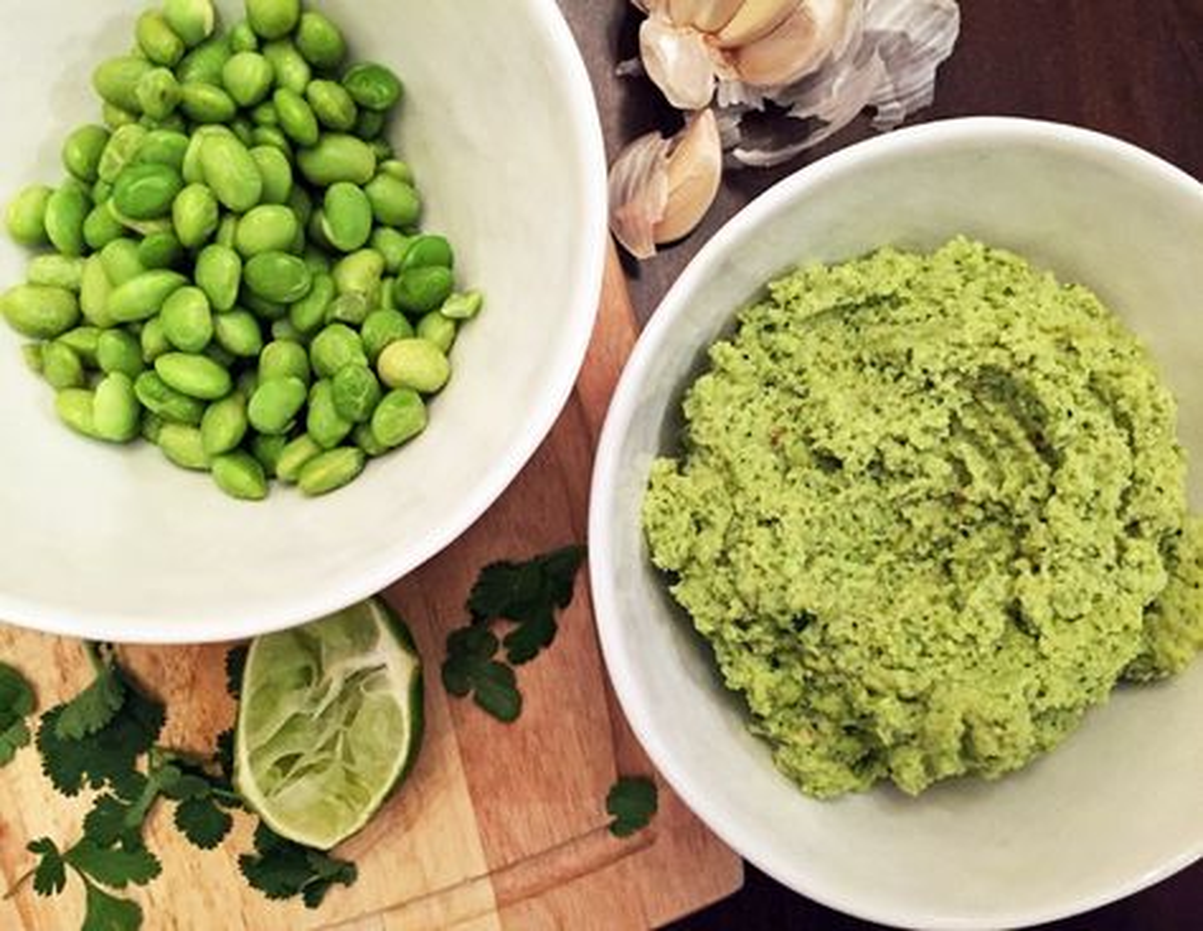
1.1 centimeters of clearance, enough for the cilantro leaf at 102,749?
no
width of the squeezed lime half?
approx. 3.8 centimeters
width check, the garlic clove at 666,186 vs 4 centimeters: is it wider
no
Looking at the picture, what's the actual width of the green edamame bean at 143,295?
approx. 0.8 centimeters
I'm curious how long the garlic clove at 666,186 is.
approx. 3.4 centimeters
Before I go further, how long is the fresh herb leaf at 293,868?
approx. 2.4 centimeters
